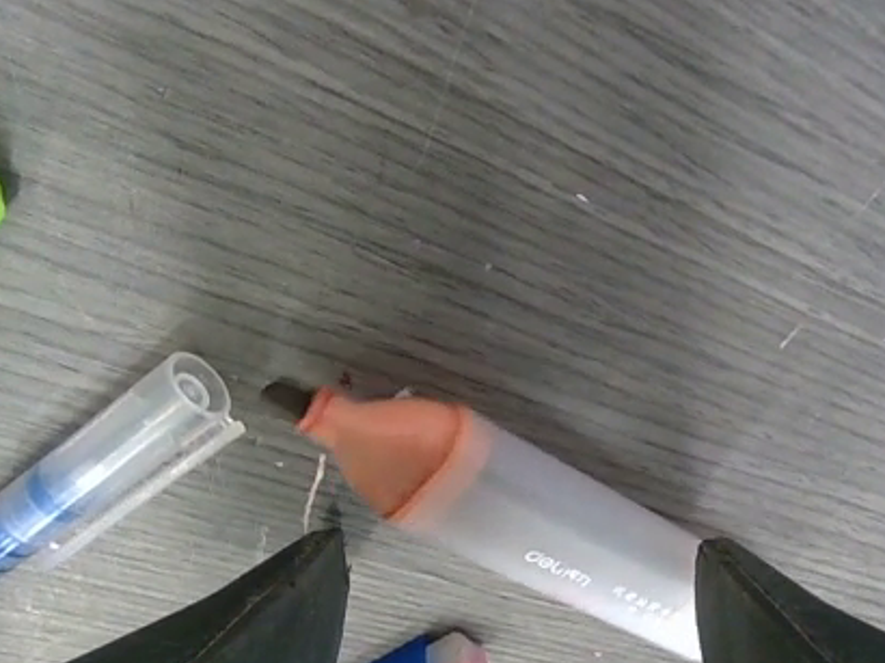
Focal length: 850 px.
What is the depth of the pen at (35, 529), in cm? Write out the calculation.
Real size ≈ 1.4 cm
Endpoints: (5, 488), (59, 561)
Apparent size = √((59 - 5)² + (561 - 488)²) = 91 px
Depth = focal length × real size / apparent size = 850 × 1.4 / 91 = 13.1 cm
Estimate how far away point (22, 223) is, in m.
0.11
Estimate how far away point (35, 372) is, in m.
0.12
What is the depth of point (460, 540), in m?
0.14
